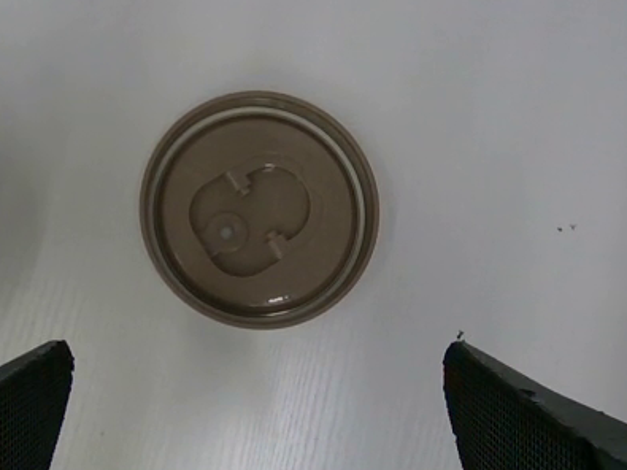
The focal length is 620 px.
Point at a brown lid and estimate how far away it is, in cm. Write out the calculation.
Location: (259, 192)
Edges: (142, 209), (376, 209)
Apparent size = 376 - 142 = 234 px
Real size ≈ 11.5 cm
Distance from the camera = focal length × real size / apparent size = 620 × 11.5 / 234 = 30.5 cm
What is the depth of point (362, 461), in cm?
31.1
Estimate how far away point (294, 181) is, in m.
0.310
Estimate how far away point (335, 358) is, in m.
0.314
